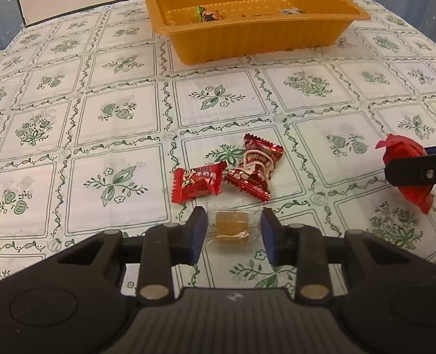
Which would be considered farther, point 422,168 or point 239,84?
point 239,84

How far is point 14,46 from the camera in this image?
35.8 cm

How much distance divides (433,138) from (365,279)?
10.34 inches

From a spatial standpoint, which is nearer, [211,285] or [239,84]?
[211,285]

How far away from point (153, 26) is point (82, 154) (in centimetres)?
13.9

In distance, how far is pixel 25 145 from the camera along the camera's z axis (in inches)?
9.01

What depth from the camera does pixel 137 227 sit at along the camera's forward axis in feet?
0.610

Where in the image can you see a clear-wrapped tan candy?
(231, 227)

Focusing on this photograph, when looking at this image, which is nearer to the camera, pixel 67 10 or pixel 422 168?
pixel 422 168

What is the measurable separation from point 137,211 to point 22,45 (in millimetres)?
421

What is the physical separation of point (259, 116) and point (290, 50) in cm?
13.5

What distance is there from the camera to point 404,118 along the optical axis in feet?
0.800

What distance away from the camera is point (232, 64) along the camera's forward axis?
0.294 metres

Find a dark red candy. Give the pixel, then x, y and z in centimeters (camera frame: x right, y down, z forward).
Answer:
(255, 171), at (2.6, -0.4, 19.1)

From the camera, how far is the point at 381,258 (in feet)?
0.251

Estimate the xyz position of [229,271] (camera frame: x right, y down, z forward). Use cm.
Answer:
(0.7, 6.1, 16.9)

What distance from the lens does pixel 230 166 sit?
215 mm

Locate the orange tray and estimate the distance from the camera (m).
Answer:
(264, 37), 0.277 m

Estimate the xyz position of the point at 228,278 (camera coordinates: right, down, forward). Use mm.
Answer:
(6, 65, 167)

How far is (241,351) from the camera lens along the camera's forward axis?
46 mm
